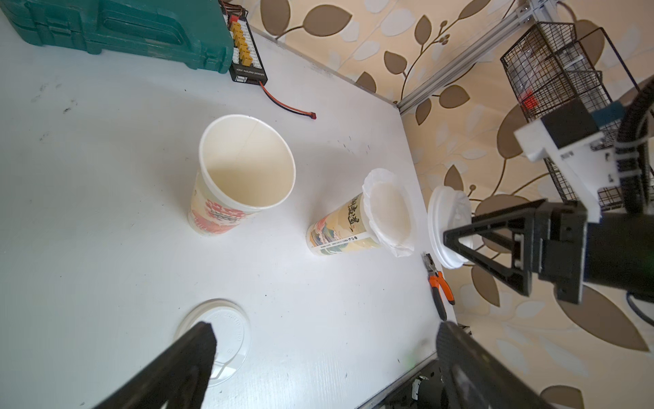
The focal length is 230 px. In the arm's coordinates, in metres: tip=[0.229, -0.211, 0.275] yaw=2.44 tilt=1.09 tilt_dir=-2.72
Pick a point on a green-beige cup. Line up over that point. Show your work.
Green-beige cup: at (336, 230)
Where the gripper would land: (189, 327)
Offset right in the image ≈ 0.150 m
Offset up in the image ≈ 0.122 m
Image right, in the arm's axes = (cos(yaw), sin(yaw)) = (cos(2.44), sin(2.44)) = (-0.764, 0.645)
Image up, in the arm's axes = (-sin(yaw), cos(yaw)) = (-0.645, -0.764)
Move = offset right × image right + offset up × image up = 0.150 × (-0.764, 0.645) + 0.122 × (-0.645, -0.764) = (-0.193, 0.004) m
New position = tip + move = (0.229, -0.211) + (-0.193, 0.004) = (0.036, -0.207) m
Distance to move = √((-0.193)² + 0.004²) = 0.193 m
Lined up before the move (within 0.02 m)? 0.193 ≥ 0.02, so no
